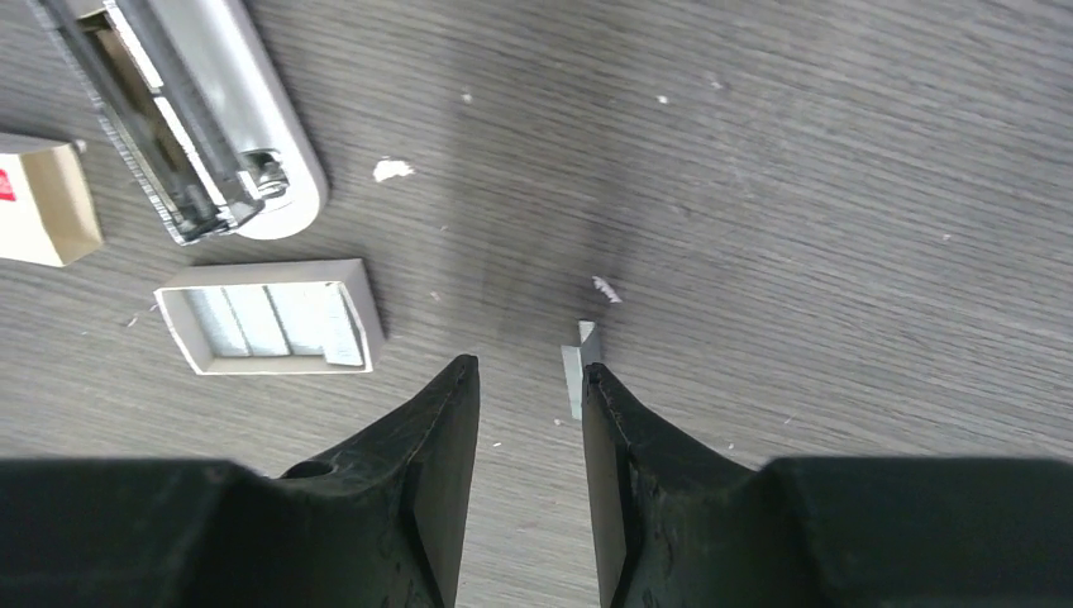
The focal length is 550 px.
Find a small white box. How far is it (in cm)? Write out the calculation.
Position in the image: (229, 304)
Opposite edges: (166, 323), (377, 315)
Span in the image = √((377 − 166)² + (323 − 315)²) = 211 px
True span ≈ 6.0 cm
Depth = focal length × true span / span in the image = 550 × 6.0 / 211 = 15.6 cm
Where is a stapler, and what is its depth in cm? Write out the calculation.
Position in the image: (168, 62)
Opposite edges: (115, 145), (266, 55)
Span in the image = √((266 − 115)² + (145 − 55)²) = 176 px
True span ≈ 3.6 cm
Depth = focal length × true span / span in the image = 550 × 3.6 / 176 = 11.2 cm
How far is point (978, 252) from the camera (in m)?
0.135
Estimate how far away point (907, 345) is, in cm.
15.1
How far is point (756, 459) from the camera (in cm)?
17.9
